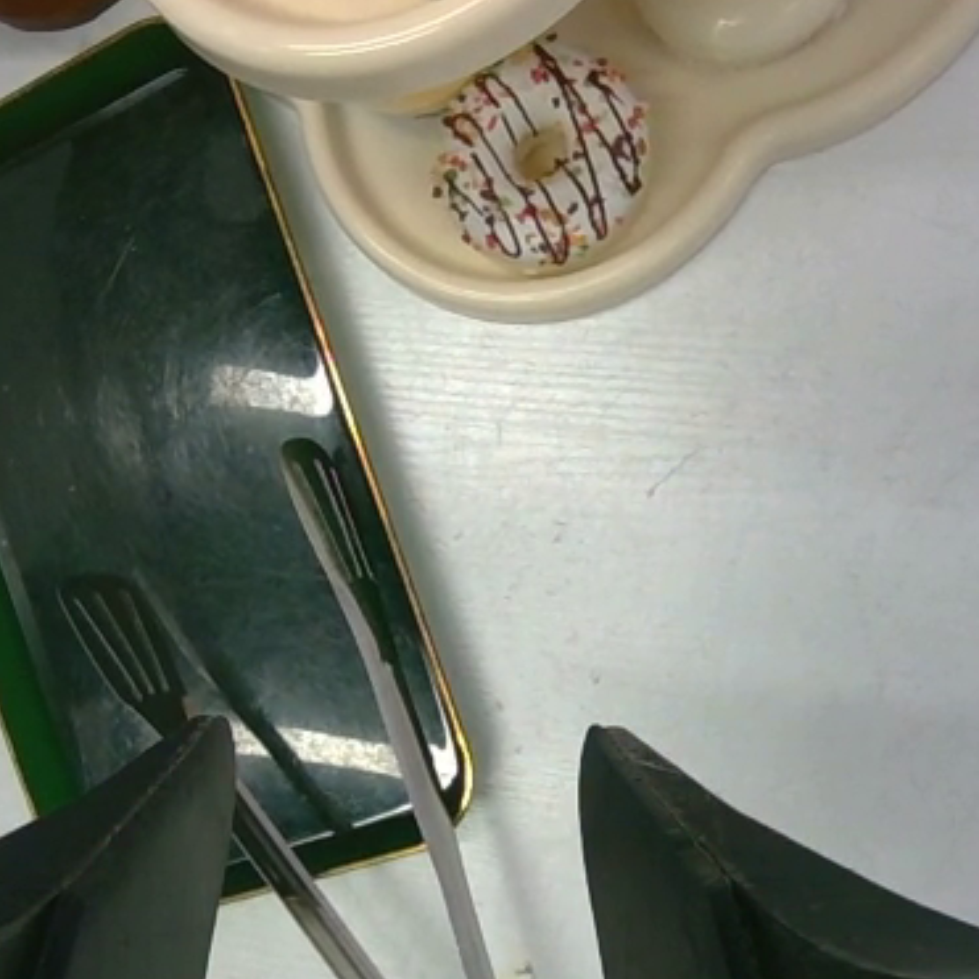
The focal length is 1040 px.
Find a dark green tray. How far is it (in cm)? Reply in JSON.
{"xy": [93, 325], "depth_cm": 40.8}
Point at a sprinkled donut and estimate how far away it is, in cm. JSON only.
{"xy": [544, 159], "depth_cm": 33.2}
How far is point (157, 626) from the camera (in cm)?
41.1
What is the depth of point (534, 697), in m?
0.380
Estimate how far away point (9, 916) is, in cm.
7.7
